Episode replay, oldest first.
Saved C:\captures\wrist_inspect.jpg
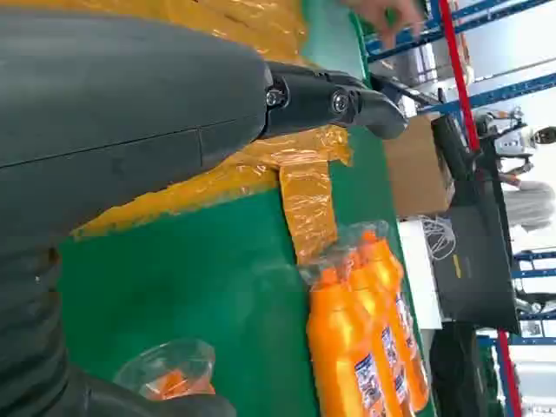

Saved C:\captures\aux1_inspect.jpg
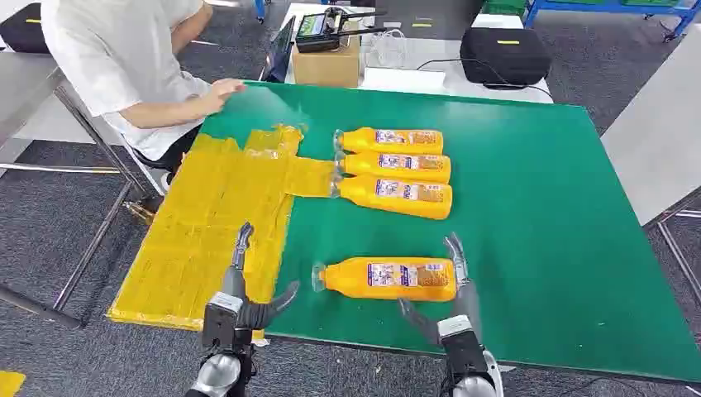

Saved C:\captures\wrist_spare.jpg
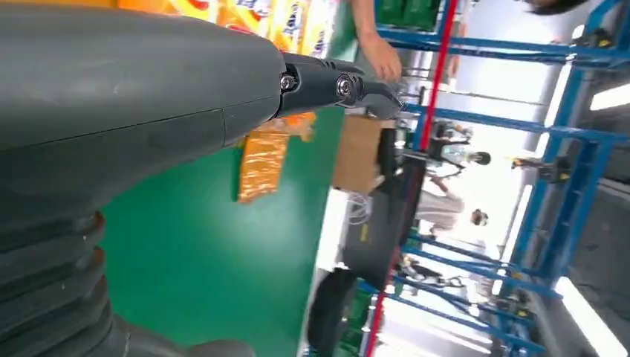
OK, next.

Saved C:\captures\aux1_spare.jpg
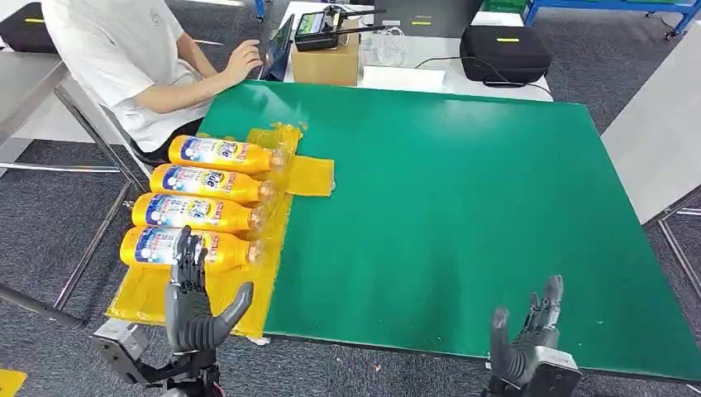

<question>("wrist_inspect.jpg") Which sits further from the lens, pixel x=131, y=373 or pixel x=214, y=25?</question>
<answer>Pixel x=214, y=25.</answer>
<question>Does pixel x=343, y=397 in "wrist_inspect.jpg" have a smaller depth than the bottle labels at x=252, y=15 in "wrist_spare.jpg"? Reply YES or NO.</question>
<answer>YES.</answer>
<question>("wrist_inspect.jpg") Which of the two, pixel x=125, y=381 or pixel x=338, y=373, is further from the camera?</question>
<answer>Pixel x=338, y=373.</answer>
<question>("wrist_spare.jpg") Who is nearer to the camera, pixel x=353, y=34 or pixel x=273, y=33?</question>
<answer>Pixel x=273, y=33.</answer>
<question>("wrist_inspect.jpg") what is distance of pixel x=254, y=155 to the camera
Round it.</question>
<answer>About 16 inches.</answer>
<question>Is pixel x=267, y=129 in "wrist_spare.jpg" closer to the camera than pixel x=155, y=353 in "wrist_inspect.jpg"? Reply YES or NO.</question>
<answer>NO.</answer>
